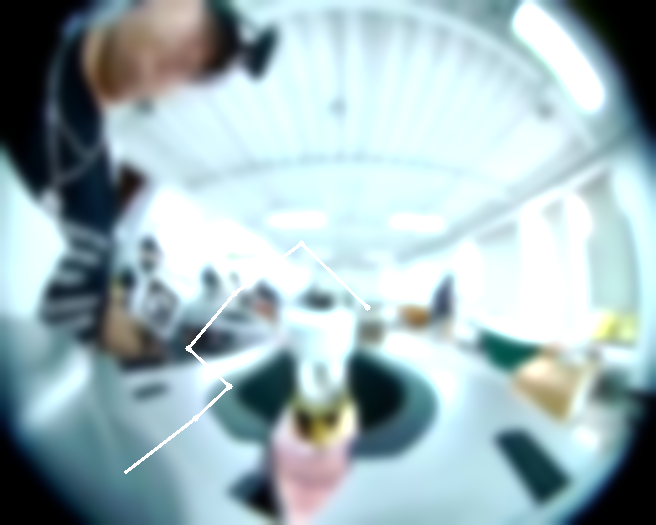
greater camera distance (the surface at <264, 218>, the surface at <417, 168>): The surface at <264, 218>.
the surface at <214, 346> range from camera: 15 cm.
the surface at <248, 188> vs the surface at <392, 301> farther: The surface at <392, 301>.
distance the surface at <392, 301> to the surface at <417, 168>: 474 cm.
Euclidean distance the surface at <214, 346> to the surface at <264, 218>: 391 cm.
